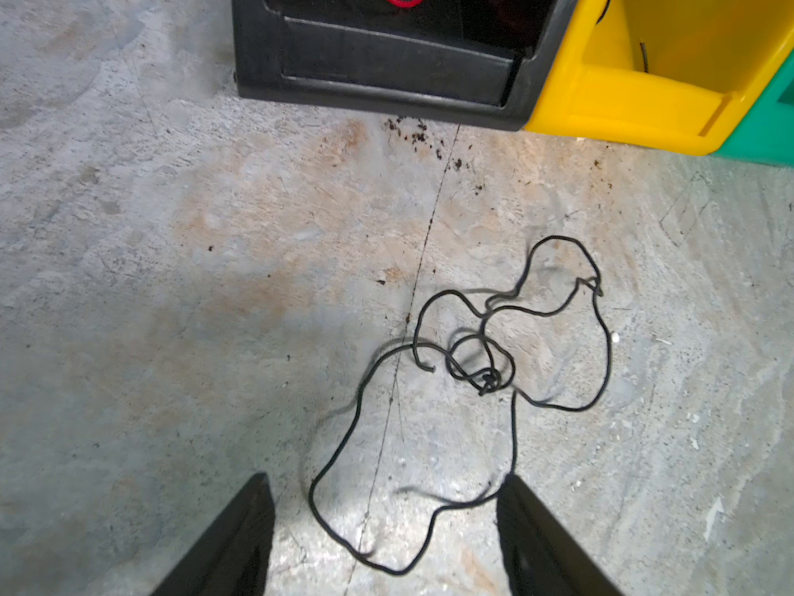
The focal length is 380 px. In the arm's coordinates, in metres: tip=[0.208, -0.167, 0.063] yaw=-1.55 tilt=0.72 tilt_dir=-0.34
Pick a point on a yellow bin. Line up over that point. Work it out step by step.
Yellow bin: at (710, 14)
Where the gripper would land: (336, 443)
Gap right in the image ≈ 0.183 m
Gap up in the image ≈ 0.192 m
Image right, in the arm's axes = (cos(yaw), sin(yaw)) = (cos(-1.55), sin(-1.55)) = (0.021, -1.000)
Image up, in the arm's axes = (-sin(yaw), cos(yaw)) = (1.000, 0.021)
Move = gap right · image right + gap up · image up = 0.183 · (0.021, -1.000) + 0.192 · (1.000, 0.021) = (0.196, -0.179) m
New position = tip + move = (0.208, -0.167) + (0.196, -0.179) = (0.404, -0.346) m
Length of the move = √(0.196² + (-0.179)²) = 0.265 m
Already lined up (within 0.02 m)? 0.265 ≥ 0.02, so no
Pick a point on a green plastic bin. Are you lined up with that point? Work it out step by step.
Green plastic bin: at (789, 133)
Where the gripper would land: (336, 443)
Gap right in the image ≈ 0.237 m
Gap up in the image ≈ 0.140 m
Image right, in the arm's axes = (cos(yaw), sin(yaw)) = (cos(-1.55), sin(-1.55)) = (0.021, -1.000)
Image up, in the arm's axes = (-sin(yaw), cos(yaw)) = (1.000, 0.021)
Move = gap right · image right + gap up · image up = 0.237 · (0.021, -1.000) + 0.140 · (1.000, 0.021) = (0.145, -0.234) m
New position = tip + move = (0.208, -0.167) + (0.145, -0.234) = (0.353, -0.401) m
Length of the move = √(0.145² + (-0.234)²) = 0.275 m
Lined up (within 0.02 m)? 0.275 ≥ 0.02, so no
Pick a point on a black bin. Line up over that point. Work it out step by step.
Black bin: at (453, 60)
Where the gripper would land: (336, 443)
Gap right in the image ≈ 0.034 m
Gap up in the image ≈ 0.133 m
Image right, in the arm's axes = (cos(yaw), sin(yaw)) = (cos(-1.55), sin(-1.55)) = (0.021, -1.000)
Image up, in the arm's axes = (-sin(yaw), cos(yaw)) = (1.000, 0.021)
Move = gap right · image right + gap up · image up = 0.034 · (0.021, -1.000) + 0.133 · (1.000, 0.021) = (0.134, -0.031) m
New position = tip + move = (0.208, -0.167) + (0.134, -0.031) = (0.342, -0.198) m
Length of the move = √(0.134² + (-0.031)²) = 0.138 m
Already lined up (within 0.02 m)? 0.138 ≥ 0.02, so no
